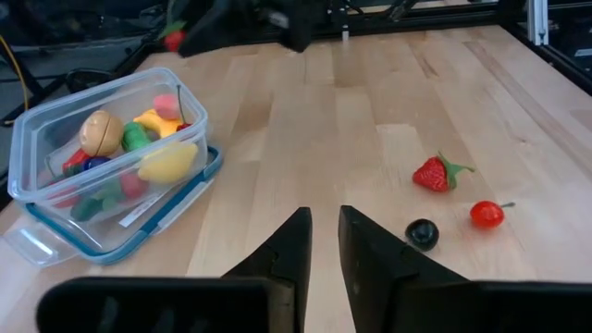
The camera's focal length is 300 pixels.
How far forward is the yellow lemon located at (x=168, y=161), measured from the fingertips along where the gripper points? 17.8 centimeters.
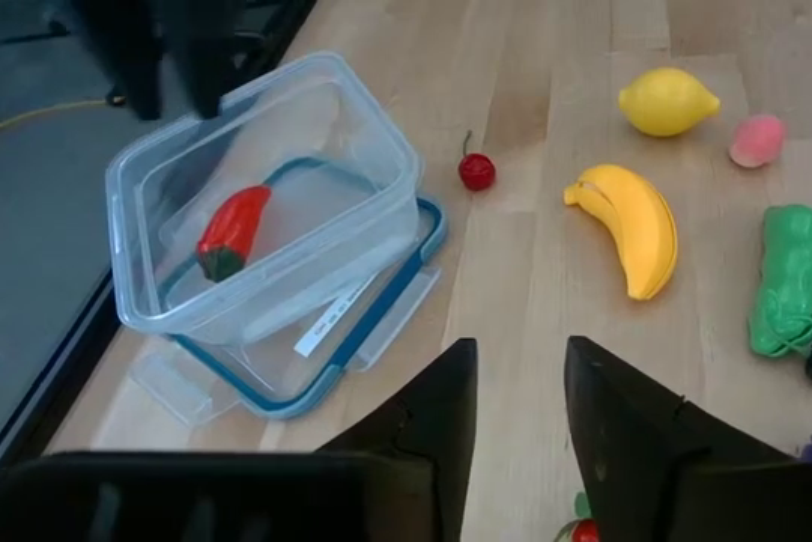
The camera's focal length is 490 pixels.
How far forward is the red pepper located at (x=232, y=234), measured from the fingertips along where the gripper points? 21.2 centimeters.
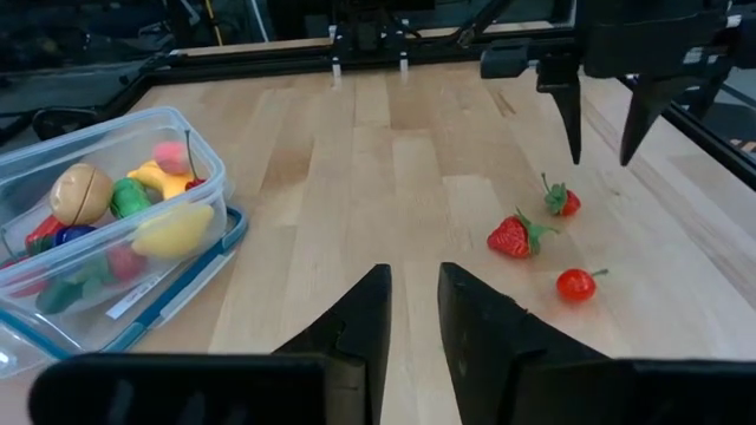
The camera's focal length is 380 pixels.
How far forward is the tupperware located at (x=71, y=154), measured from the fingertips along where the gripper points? 24.2 centimeters.
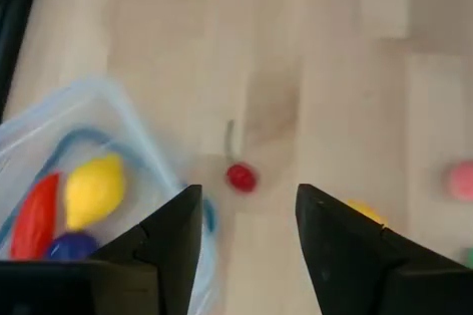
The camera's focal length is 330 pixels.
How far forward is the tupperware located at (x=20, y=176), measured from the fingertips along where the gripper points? 16.2 centimeters.
